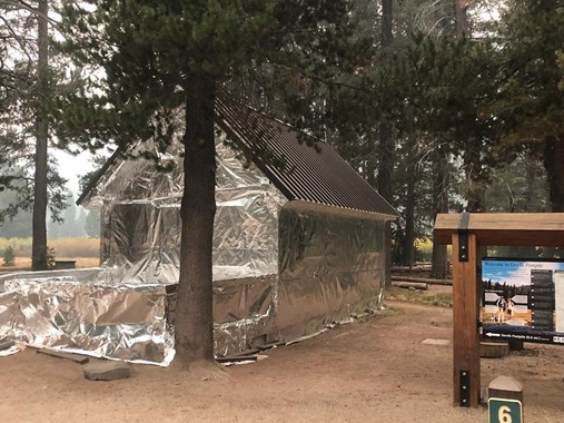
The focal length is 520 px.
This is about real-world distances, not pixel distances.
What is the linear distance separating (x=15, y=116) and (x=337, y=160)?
11.6 m

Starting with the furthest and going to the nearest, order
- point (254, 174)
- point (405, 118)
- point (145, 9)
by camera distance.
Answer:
point (254, 174), point (405, 118), point (145, 9)

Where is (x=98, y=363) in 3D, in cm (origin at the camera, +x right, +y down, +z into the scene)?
(-312, 258, 890)

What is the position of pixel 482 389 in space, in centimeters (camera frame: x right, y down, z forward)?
(285, 253, 744)

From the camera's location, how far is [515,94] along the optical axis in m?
7.90

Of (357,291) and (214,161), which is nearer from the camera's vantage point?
(214,161)

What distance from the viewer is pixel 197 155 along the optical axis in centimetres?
859

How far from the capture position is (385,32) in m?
23.4

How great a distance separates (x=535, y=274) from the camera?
21.8 feet

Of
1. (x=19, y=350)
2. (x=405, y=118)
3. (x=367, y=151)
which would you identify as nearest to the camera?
(x=405, y=118)

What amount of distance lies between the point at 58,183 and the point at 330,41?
32.6 meters

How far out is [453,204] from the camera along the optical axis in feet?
105

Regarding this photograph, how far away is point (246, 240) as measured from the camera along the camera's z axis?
12.2m

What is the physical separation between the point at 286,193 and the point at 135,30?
216 inches

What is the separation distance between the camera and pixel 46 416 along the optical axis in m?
6.51

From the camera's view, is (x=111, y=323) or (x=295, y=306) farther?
(x=295, y=306)

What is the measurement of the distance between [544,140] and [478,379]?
13.6ft

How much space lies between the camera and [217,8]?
6168 mm

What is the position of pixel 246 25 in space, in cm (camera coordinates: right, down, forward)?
(-42, -222, 622)

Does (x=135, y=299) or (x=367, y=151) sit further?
(x=367, y=151)

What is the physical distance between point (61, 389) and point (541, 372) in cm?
792

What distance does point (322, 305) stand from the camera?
1404 cm

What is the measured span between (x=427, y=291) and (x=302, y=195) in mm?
12837
